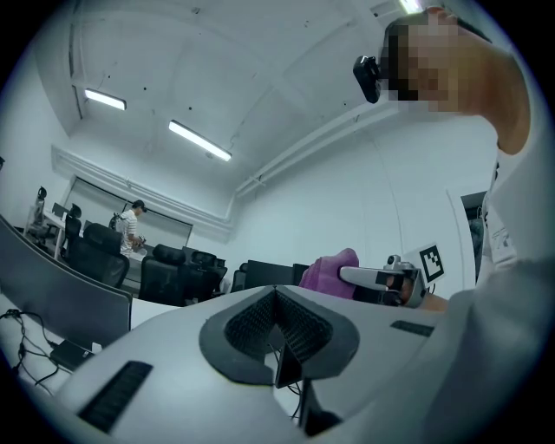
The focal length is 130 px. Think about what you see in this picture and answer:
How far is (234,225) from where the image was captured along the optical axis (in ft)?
11.975

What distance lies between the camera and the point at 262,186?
3.284 meters

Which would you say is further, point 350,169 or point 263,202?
point 263,202

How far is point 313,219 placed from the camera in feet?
5.748

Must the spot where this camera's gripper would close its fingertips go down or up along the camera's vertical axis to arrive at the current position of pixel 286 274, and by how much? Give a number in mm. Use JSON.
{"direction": "down", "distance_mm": 285}

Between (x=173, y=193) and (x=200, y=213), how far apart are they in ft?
2.973

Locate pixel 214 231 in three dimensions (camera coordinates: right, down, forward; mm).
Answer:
(-1689, 243, 3417)

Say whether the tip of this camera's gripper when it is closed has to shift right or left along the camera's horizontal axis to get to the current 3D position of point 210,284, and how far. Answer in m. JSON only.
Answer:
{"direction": "left", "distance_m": 0.830}

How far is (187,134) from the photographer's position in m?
1.672

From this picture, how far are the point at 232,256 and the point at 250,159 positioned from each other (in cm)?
243.0

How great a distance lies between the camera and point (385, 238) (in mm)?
1008

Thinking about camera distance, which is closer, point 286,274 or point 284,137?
point 286,274

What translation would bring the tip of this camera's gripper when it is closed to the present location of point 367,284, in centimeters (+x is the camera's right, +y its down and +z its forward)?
(13.6, 4.5, 6.0)

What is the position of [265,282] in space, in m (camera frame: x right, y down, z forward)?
(-0.055, 0.329, 0.678)

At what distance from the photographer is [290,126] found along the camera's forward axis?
204.0 cm

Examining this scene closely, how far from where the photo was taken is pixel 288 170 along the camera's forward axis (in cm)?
265.3

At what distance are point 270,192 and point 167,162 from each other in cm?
274.4

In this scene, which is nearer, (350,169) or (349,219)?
(349,219)

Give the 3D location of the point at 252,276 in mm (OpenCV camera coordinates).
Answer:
(-119, 279, 643)

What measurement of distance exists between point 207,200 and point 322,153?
116.41 inches

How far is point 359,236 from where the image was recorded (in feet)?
4.007

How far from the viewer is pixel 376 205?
1161mm

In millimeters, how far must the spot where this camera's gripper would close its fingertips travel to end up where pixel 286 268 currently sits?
774

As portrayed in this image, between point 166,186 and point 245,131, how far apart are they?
2265mm

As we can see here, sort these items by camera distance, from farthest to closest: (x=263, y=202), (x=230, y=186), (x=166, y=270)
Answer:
(x=230, y=186)
(x=263, y=202)
(x=166, y=270)

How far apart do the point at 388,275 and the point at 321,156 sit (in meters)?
2.311

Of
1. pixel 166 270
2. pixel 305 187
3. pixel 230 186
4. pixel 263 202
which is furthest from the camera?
pixel 230 186
